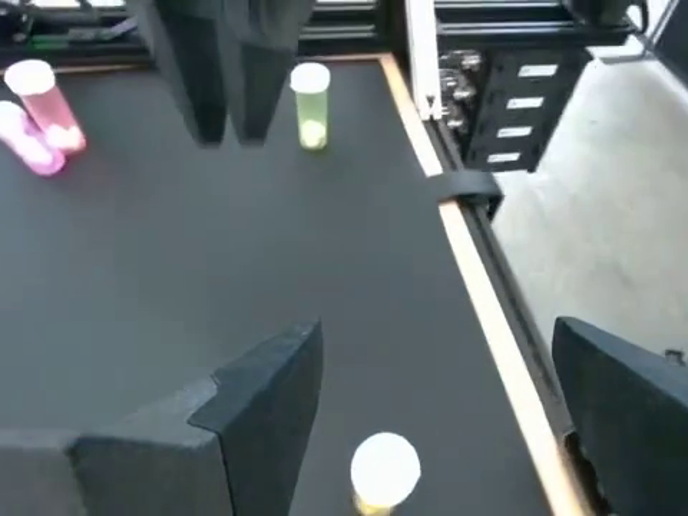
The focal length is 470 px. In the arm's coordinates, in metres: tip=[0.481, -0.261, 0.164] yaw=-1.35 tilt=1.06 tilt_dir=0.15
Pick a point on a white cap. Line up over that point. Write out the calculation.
White cap: at (386, 463)
Spot straight below the gripper: (388, 473)
Error right in the picture ≈ -0.001 m
Error up in the picture ≈ 0.003 m
Picture right, in the arm's axes = (cos(yaw), sin(yaw)) = (cos(-1.35), sin(-1.35)) = (0.219, -0.976)
Picture up, in the arm's axes = (-sin(yaw), cos(yaw)) = (0.976, 0.219)
Move = error right · picture right + error up · picture up = -0.001 · (0.219, -0.976) + 0.003 · (0.976, 0.219) = (0.003, 0.002) m
Target = tip + move = (0.481, -0.261) + (0.003, 0.002) = (0.484, -0.259) m
Length of the move = √(0.003² + 0.002²) = 0.004 m
Lined up already (within 0.02 m)? 0.004 < 0.02, so yes
